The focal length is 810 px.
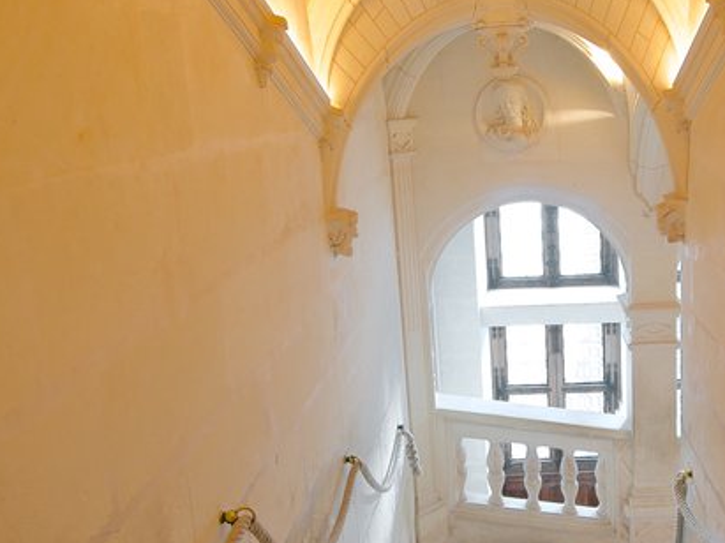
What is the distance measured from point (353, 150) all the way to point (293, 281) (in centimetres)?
185

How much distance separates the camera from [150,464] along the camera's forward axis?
178cm

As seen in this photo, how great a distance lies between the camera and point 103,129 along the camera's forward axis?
1.73m

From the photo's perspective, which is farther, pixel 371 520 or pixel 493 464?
pixel 493 464

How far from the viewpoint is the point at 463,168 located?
253 inches

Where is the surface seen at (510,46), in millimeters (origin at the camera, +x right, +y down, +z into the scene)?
(807, -1178, 4333)

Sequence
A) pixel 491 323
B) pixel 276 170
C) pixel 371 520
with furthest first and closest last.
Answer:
pixel 491 323
pixel 371 520
pixel 276 170

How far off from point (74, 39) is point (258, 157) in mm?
1179

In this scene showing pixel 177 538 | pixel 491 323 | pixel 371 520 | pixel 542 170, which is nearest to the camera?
pixel 177 538

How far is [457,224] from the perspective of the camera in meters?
6.45

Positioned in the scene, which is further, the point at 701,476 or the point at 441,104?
the point at 441,104

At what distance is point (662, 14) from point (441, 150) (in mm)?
3122

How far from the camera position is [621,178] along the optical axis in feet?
20.0

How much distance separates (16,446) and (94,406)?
243 mm

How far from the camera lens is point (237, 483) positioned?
2286 millimetres

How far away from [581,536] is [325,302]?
3713 mm

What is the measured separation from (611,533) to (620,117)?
3.25m

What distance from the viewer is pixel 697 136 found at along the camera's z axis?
323cm

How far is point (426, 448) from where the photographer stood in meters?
6.49

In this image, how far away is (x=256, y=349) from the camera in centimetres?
255

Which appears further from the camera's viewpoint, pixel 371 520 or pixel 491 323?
pixel 491 323

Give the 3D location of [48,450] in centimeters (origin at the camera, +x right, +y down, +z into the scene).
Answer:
(-50, 30, 142)

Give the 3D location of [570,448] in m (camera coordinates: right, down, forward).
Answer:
(1.65, 1.40, 6.13)
